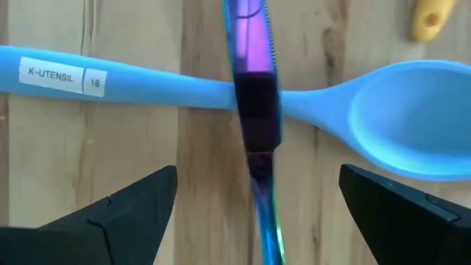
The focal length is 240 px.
### Based on this wrist cam shot, is the blue spoon located at (396, 111) left of where the TCP is now? Reply YES or NO.
NO.

### What distance is the dark iridescent utensil located at (247, 22) from the camera at?
102 mm.

### Would the hand remain short of the blue spoon located at (396, 111) following a 27 mm forward move along its axis? Reply YES or NO.
NO.

### Would the hand remain short of the yellow spatula following a 20 mm forward move along its axis? Reply YES or NO.
YES.

### Side of the yellow spatula with respect to the end effector: left or right?
Right.

### gripper axis vs the dark iridescent utensil located at (247, 22): inside 30 mm? Reply YES or NO.
NO.

